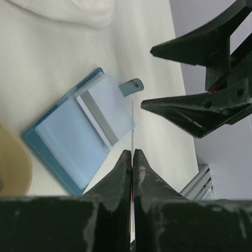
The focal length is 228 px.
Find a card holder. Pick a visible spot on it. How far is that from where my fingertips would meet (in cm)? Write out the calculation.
Where the fingertips would meet: at (133, 155), depth ≈ 14.9 cm
Card holder: at (78, 136), depth ≈ 27.7 cm
Ahead = object depth − fingertip depth = 27.7 − 14.9 = 12.8 cm
Right of the fingertips ≈ -6.9 cm
Down from the fingertips ≈ -0.6 cm
Distance = √(ahead² + right² + down²) = √(12.8² + (-6.9)² + (-0.6)²) = 14.6 cm
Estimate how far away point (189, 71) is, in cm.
65.3
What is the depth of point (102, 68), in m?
0.342
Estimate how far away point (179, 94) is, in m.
0.568
